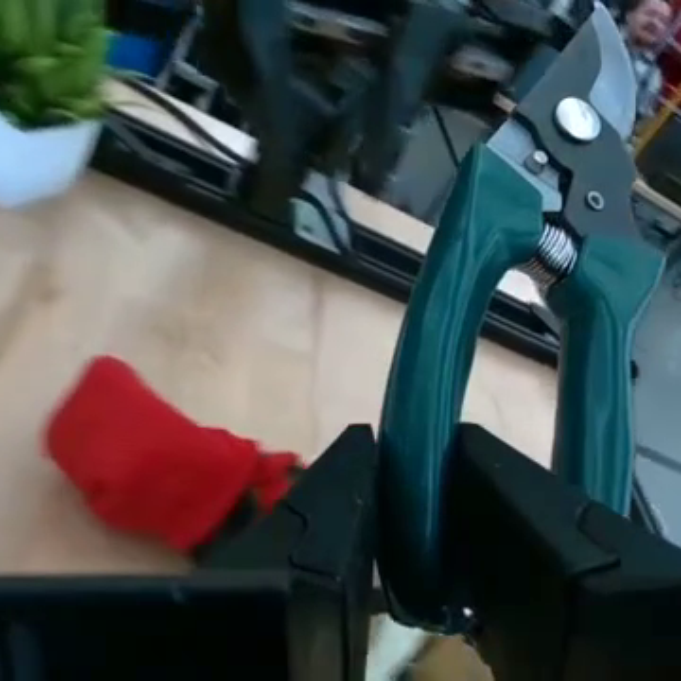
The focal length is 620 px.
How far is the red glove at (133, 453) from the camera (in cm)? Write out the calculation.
Physical size ~ 9.0 cm
Endpoints: (57, 412), (235, 508)
Apparent size = sqrt((235 - 57)**2 + (508 - 412)**2) = 202 px
Distance = focal length * physical size / apparent size = 620 * 9.0 / 202 = 27.6 cm
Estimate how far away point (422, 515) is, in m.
0.091
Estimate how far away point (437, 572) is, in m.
0.090
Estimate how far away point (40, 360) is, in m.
0.338
